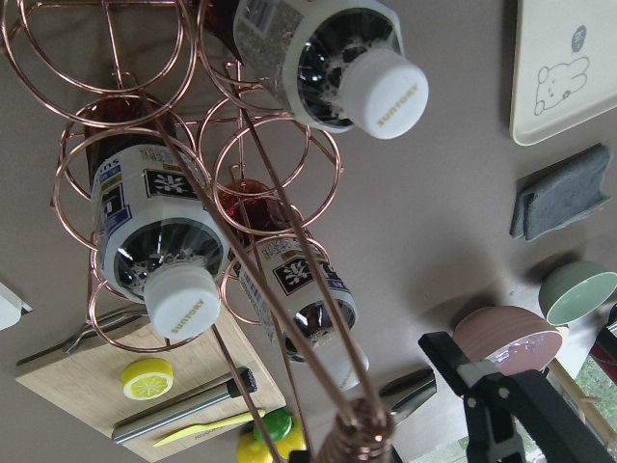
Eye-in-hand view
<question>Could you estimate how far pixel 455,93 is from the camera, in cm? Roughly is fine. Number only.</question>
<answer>44</answer>
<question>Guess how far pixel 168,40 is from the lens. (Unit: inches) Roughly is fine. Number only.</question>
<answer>13</answer>
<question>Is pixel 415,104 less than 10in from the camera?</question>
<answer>Yes.</answer>
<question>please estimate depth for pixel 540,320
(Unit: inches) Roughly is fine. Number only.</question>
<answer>28</answer>
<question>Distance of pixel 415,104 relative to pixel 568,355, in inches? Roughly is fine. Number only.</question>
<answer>44</answer>
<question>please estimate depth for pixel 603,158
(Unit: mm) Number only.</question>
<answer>574</answer>
